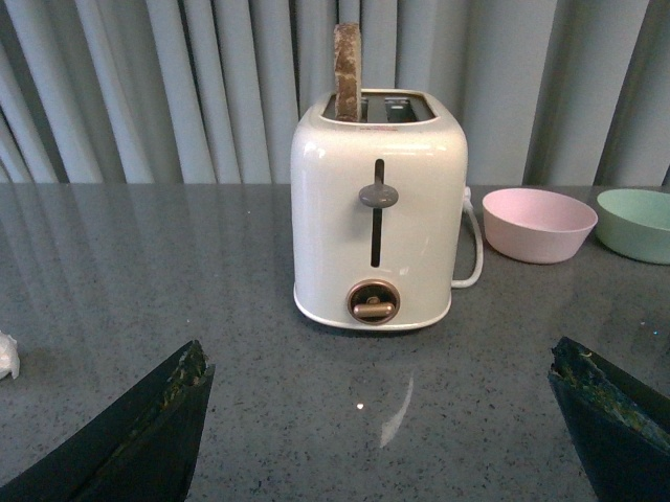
Query: How far away does point 609,485 sit from the point where this was shot?
A) 6 cm
B) 8 cm
Result: B)
Query: Point 329,28: how much farther than point 388,328?
A) 12 cm
B) 3 cm
C) 24 cm
D) 6 cm
Result: C)
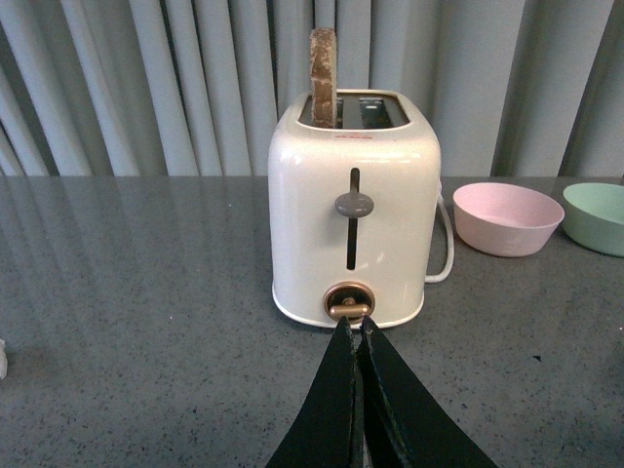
Query: How far away does point 154,386 sit from the point where this was shot?
A) 54 cm
B) 28 cm
Result: B)
Query: Point 238,220: how much farther than point 365,395?
A) 42 cm
B) 11 cm
C) 21 cm
D) 84 cm
Result: A)
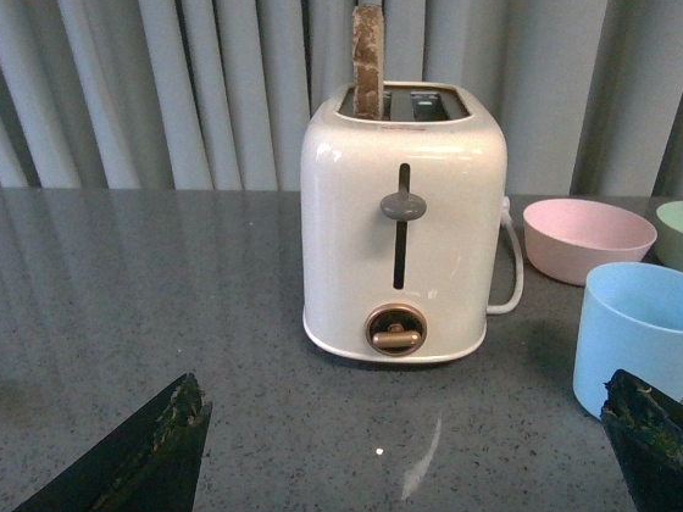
Query: How far away does point 542,346 sit from the point where this was shot?
A) 58 cm
B) 96 cm
C) 35 cm
Result: C)
Query: Point 564,151: how much farther than point 160,252?
A) 12 cm
B) 6 cm
C) 3 cm
D) 1 cm
Result: A)
